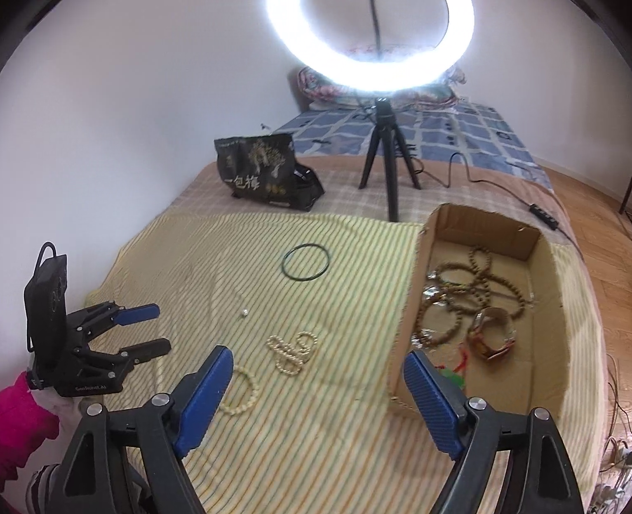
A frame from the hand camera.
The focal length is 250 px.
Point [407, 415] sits 0.19 metres from the camera.
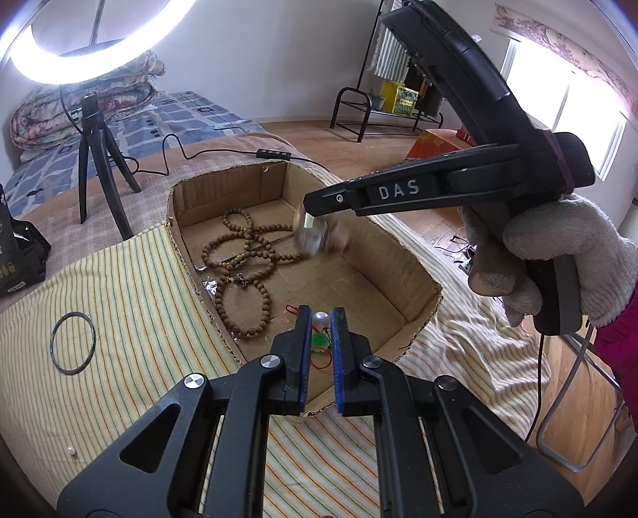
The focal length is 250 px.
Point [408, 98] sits 1.78 metres from the camera.
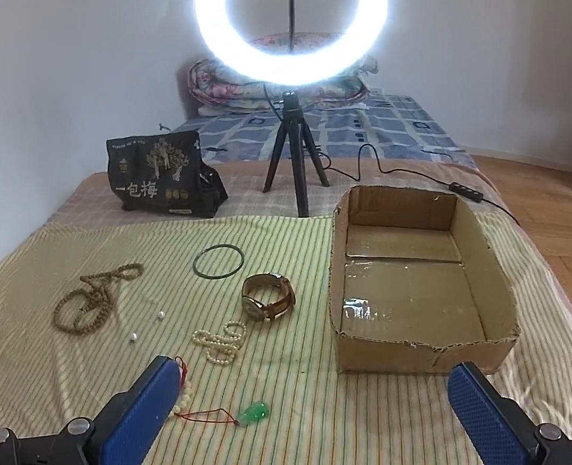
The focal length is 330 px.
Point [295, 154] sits 0.50 metres from the camera.
